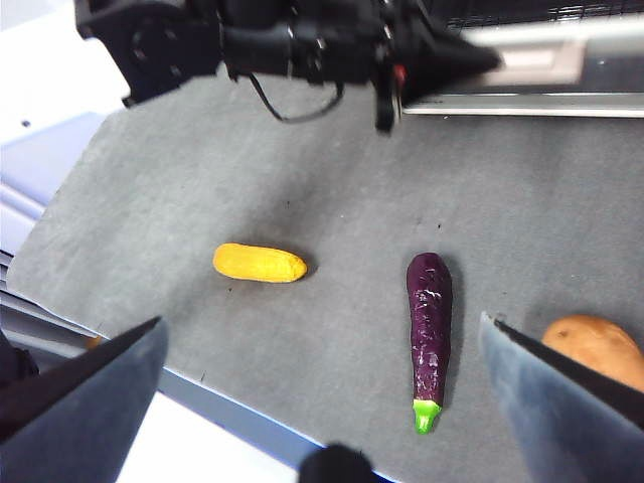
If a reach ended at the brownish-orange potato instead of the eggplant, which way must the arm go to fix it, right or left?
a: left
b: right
a
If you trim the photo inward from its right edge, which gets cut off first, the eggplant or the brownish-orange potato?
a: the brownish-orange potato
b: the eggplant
a
